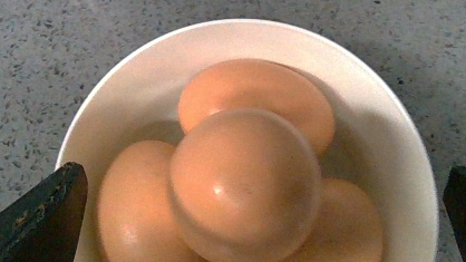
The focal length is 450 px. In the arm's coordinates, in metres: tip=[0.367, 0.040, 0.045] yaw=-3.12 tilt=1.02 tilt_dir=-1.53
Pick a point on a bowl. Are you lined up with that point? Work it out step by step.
Bowl: at (376, 151)
Spot straight below the gripper: (257, 177)
Offset right in the picture ≈ 0.043 m
Offset up in the picture ≈ 0.022 m
Picture right, in the arm's axes = (cos(yaw), sin(yaw)) = (cos(-3.12), sin(-3.12)) = (-1.000, -0.022)
Picture up, in the arm's axes = (-sin(yaw), cos(yaw)) = (0.022, -1.000)
Move = offset right × picture right + offset up × picture up = 0.043 × (-1.000, -0.022) + 0.022 × (0.022, -1.000) = (-0.043, -0.023) m
New position = tip + move = (0.367, 0.040) + (-0.043, -0.023) = (0.324, 0.017) m
Distance to move = √((-0.043)² + (-0.023)²) = 0.049 m
Lined up (within 0.02 m)? 0.049 ≥ 0.02, so no
